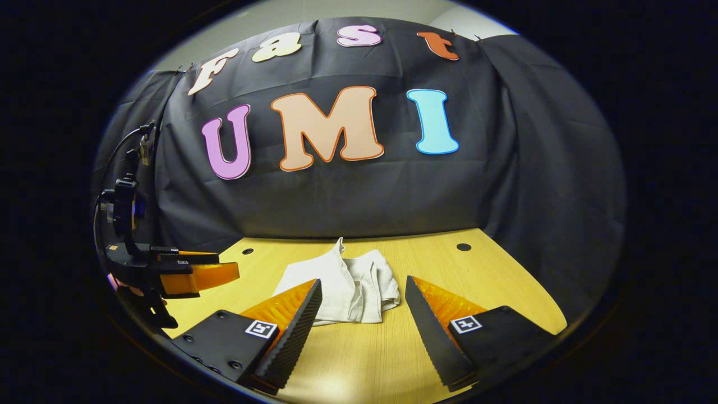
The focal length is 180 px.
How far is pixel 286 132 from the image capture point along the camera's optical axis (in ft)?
1.814

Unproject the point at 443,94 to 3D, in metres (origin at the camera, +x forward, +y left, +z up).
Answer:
(0.505, -0.318, 0.486)

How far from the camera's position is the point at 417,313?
4.26 inches

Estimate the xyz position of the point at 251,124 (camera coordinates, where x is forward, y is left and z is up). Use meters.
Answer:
(0.541, 0.427, 0.364)

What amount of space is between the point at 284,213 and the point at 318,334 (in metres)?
0.537

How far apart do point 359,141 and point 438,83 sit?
0.436m

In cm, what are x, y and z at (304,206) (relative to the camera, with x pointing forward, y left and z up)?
(67.2, 21.7, -0.1)

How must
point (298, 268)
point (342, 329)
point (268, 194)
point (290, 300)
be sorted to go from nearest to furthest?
point (290, 300) < point (342, 329) < point (298, 268) < point (268, 194)

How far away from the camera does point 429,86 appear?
50.3 cm

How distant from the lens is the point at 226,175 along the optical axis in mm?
598

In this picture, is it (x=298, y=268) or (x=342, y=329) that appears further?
(x=298, y=268)

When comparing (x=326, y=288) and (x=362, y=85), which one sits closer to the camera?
(x=326, y=288)

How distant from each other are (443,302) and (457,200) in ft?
2.040

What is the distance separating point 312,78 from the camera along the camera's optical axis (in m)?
0.498

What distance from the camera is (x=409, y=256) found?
1.837 feet

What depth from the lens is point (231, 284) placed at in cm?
42.9

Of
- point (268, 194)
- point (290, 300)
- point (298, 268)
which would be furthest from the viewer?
point (268, 194)

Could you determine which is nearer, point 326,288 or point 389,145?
point 326,288

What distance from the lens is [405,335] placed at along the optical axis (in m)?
0.266

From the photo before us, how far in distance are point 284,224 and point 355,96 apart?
0.636 metres

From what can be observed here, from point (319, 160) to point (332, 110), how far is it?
8.32 inches

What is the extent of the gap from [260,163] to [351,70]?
538 millimetres

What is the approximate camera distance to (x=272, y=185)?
2.082ft
